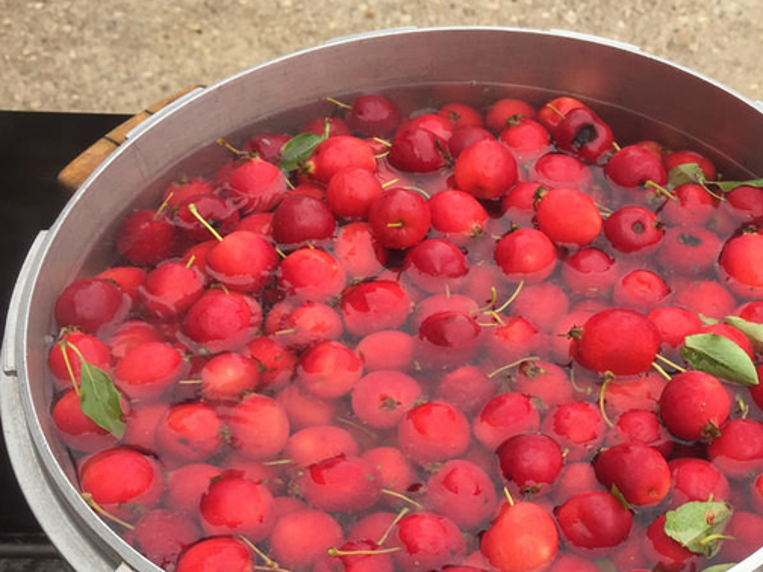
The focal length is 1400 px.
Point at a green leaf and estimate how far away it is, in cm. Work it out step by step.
Pixel: (100, 400)
Opposite edges: (82, 360), (118, 438)
Apparent size = √((118 − 82)² + (438 − 360)²) = 86 px
Physical size ≈ 3.2 cm
Depth = focal length × physical size ÷ apparent size = 1400 × 3.2 ÷ 86 = 52.1 cm
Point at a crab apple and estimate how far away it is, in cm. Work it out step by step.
Pixel: (616, 342)
Opposite edges: (571, 345), (660, 339)
Apparent size = √((660 − 571)² + (345 − 339)²) = 89 px
Physical size ≈ 3.4 cm
Depth = focal length × physical size ÷ apparent size = 1400 × 3.4 ÷ 89 = 53.5 cm
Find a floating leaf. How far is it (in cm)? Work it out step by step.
Pixel: (719, 357)
Opposite edges: (685, 342), (757, 376)
Apparent size = √((757 − 685)² + (376 − 342)²) = 80 px
Physical size ≈ 3.1 cm
Depth = focal length × physical size ÷ apparent size = 1400 × 3.1 ÷ 80 = 54.2 cm
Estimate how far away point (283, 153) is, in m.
0.624
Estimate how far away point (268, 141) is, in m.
0.631
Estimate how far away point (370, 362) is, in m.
0.549
